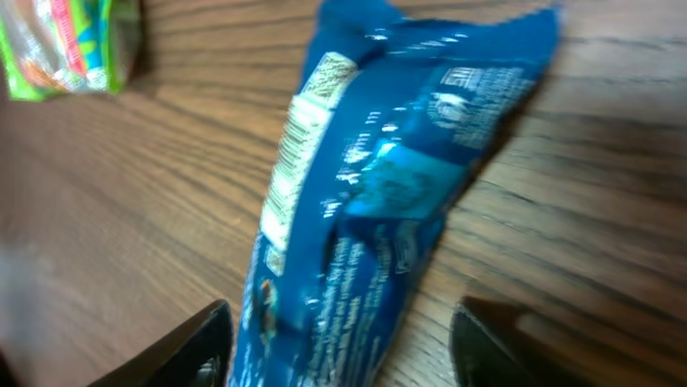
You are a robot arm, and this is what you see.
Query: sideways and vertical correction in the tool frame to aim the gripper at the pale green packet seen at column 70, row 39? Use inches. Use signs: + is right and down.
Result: -5.0, -2.7
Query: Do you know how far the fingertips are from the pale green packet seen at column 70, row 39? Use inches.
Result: 7.1
